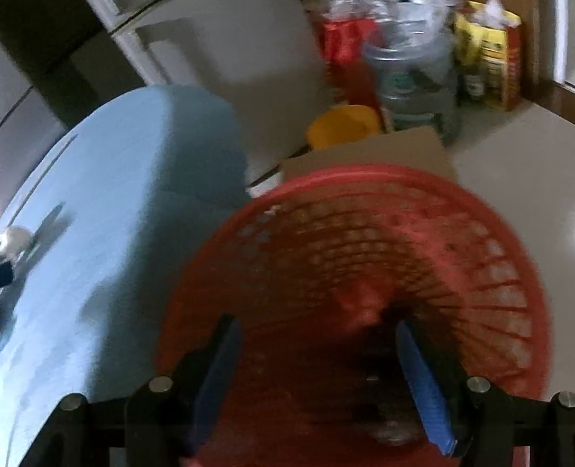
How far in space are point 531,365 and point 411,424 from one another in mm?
110

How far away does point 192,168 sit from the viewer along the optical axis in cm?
27.2

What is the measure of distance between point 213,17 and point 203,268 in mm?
792

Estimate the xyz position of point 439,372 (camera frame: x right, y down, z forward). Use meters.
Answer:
(0.042, 0.039, 0.078)

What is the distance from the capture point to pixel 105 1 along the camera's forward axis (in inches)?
22.19

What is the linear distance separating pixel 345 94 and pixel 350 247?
2.968 feet

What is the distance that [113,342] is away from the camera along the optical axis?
0.548ft

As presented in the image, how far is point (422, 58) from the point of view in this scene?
692 mm

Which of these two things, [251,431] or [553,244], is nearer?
[251,431]

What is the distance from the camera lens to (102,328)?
17.0cm

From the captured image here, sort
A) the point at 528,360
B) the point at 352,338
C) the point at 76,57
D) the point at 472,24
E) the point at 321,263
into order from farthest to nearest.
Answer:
the point at 76,57 → the point at 472,24 → the point at 321,263 → the point at 352,338 → the point at 528,360

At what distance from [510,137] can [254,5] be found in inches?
34.80

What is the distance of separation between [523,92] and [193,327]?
1.269 meters

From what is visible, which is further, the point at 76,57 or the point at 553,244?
the point at 76,57

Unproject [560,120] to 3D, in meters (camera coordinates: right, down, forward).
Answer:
(0.931, -0.397, 0.777)

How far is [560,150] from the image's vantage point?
28.60 inches

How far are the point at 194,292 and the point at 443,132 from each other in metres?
0.897

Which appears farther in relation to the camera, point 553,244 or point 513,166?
point 513,166

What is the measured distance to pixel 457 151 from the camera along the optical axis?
34.80 inches

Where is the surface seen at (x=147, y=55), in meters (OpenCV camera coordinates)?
(-0.377, -0.463, 0.704)

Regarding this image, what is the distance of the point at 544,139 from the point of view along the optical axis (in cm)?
77.4

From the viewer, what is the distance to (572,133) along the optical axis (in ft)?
2.407

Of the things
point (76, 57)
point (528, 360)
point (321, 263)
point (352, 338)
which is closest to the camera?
point (528, 360)
